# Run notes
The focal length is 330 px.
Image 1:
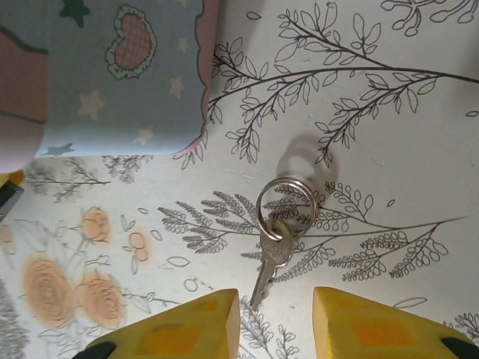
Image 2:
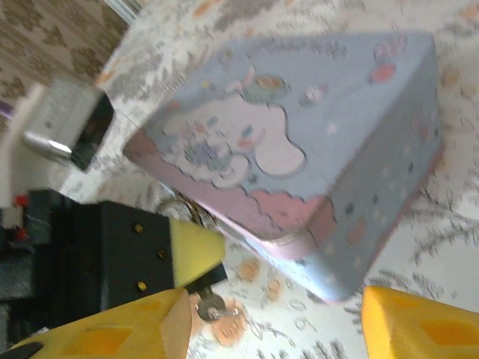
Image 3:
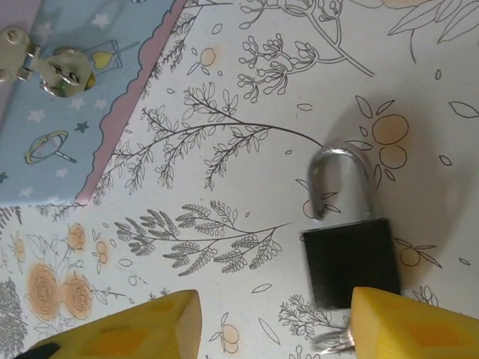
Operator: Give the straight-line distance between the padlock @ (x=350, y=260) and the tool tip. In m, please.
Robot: 0.033 m
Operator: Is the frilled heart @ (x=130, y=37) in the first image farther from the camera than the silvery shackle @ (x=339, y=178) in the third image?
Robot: no
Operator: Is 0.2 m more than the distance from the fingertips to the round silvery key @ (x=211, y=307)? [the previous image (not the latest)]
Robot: yes
